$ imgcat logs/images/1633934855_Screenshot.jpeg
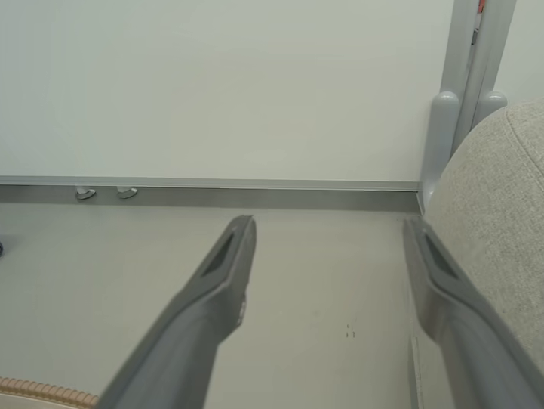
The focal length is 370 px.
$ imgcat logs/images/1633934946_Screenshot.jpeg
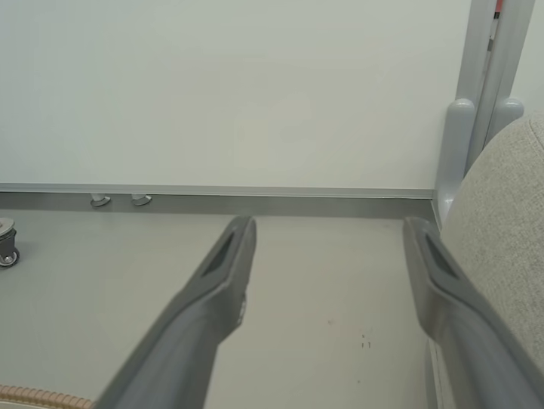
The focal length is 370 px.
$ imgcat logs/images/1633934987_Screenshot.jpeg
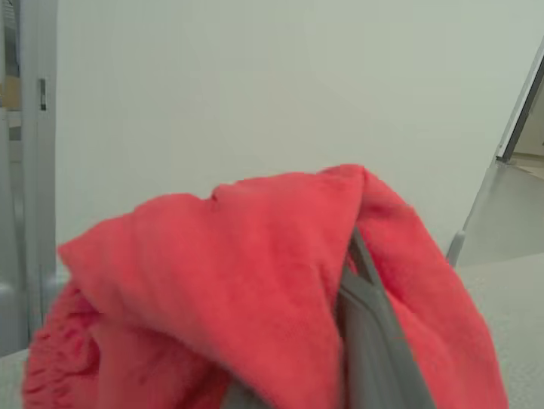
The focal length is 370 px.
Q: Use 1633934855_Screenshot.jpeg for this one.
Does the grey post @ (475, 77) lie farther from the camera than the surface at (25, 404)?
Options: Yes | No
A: Yes
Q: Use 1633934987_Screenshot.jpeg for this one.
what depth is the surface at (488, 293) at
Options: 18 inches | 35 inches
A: 18 inches
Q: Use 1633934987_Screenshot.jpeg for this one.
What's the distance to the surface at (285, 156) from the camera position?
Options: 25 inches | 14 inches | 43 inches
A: 25 inches
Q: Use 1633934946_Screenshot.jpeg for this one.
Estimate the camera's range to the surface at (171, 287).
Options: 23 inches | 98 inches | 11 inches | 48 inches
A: 23 inches
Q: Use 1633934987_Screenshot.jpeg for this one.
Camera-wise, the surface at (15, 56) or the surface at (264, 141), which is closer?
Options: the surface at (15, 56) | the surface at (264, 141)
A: the surface at (15, 56)
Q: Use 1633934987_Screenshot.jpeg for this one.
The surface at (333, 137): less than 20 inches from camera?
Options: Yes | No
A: No
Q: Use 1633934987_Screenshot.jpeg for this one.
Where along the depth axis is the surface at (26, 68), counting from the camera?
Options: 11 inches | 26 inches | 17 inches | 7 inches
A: 17 inches
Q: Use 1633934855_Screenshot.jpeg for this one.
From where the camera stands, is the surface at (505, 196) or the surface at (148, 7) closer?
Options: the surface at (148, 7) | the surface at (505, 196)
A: the surface at (505, 196)
